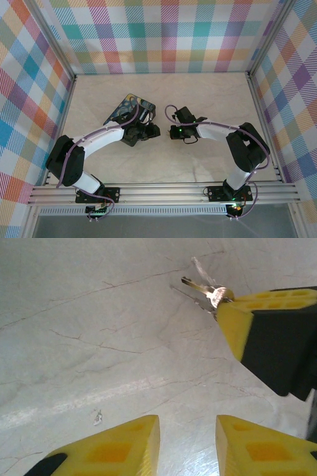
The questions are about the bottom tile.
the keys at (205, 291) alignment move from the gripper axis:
Right by 1.3 cm, up by 2.4 cm
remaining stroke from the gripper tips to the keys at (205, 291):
10.4 cm
